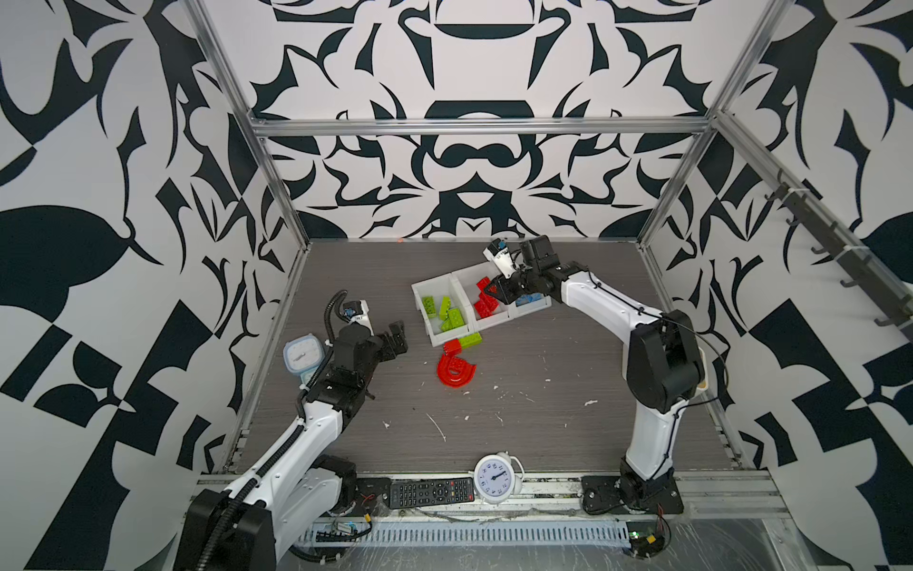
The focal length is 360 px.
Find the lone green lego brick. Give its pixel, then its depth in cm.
(428, 301), 104.4 cm
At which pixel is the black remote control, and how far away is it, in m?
(403, 493), 0.742 m
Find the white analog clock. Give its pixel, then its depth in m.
(498, 477), 0.756 m
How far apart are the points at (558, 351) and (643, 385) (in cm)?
44.4
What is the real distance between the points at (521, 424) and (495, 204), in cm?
67.1
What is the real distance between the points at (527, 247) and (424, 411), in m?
0.463
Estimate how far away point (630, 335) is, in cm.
52.6
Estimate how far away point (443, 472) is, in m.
0.787
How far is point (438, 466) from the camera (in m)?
0.802
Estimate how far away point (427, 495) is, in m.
0.743
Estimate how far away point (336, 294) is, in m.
0.605
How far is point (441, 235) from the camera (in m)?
1.279
